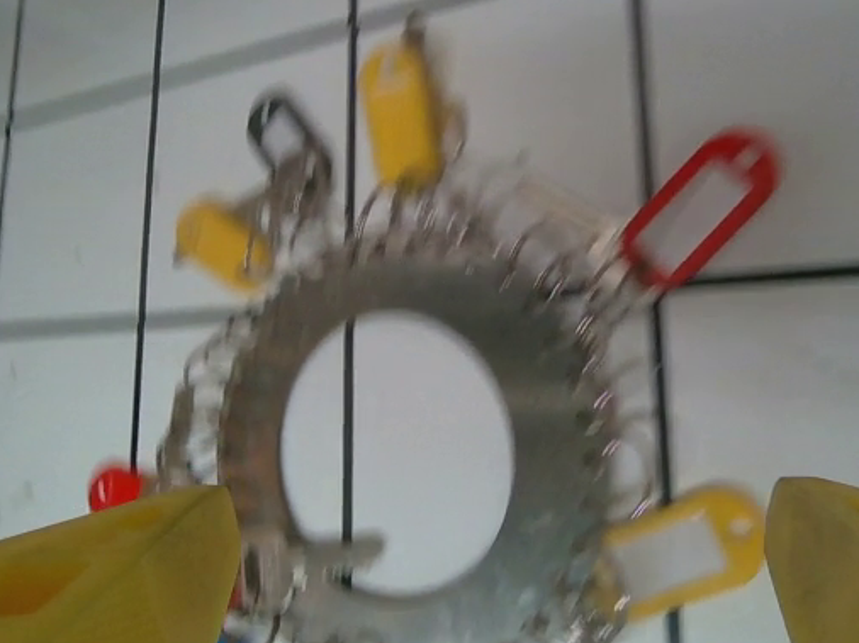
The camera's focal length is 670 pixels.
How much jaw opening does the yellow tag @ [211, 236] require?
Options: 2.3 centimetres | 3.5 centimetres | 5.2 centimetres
2.3 centimetres
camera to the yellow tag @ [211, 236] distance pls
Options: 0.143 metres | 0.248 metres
0.248 metres
